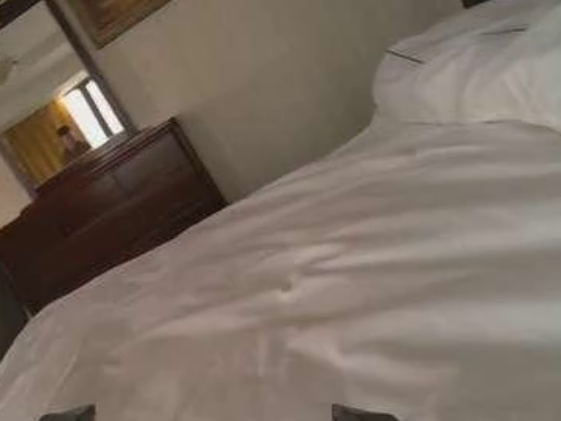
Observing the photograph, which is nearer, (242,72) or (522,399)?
(522,399)

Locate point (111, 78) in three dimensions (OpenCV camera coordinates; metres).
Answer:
(-0.906, -0.707, 3.312)

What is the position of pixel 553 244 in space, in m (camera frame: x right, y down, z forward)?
(0.228, 0.031, 0.560)

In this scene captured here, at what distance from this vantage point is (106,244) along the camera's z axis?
117.31 inches

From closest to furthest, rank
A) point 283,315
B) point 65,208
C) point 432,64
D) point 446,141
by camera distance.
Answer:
point 283,315, point 446,141, point 432,64, point 65,208

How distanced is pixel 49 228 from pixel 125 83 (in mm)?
911

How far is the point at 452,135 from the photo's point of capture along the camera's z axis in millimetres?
1054

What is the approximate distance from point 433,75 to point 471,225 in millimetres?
522

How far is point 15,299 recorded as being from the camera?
326.3 cm

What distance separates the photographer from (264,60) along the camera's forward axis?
3.41m

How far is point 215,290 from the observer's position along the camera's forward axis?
0.93 meters

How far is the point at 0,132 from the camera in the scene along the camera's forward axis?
3.23 meters

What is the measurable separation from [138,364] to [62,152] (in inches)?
107.48

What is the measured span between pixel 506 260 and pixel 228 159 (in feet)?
9.69

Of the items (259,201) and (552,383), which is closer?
(552,383)

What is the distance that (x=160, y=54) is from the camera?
10.929ft

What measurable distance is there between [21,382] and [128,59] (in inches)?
100.94

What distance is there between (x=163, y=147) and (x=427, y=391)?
2.61 meters

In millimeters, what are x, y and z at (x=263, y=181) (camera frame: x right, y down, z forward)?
(-103, -156, 3491)

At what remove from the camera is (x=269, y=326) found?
0.70m

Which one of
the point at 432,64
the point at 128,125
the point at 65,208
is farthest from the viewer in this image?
the point at 128,125

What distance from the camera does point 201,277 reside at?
102.3 cm

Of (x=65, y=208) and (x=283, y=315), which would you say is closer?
(x=283, y=315)
